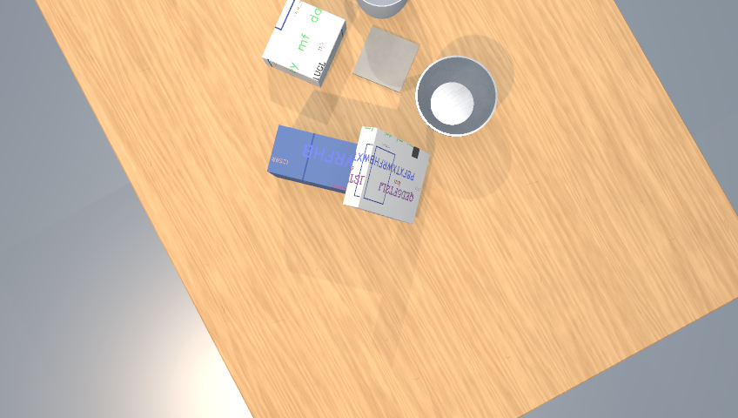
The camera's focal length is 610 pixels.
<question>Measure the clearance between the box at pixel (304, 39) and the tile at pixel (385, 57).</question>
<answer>2.8 centimetres.</answer>
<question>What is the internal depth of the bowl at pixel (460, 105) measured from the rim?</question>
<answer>4.0 centimetres.</answer>
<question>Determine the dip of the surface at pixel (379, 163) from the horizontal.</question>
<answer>54°.</answer>
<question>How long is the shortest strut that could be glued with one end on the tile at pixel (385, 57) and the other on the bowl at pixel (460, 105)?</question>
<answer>2.9 centimetres.</answer>
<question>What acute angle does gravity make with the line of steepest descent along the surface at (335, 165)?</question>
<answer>90°.</answer>
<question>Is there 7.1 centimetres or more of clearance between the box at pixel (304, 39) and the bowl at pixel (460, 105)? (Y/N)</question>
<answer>Y.</answer>
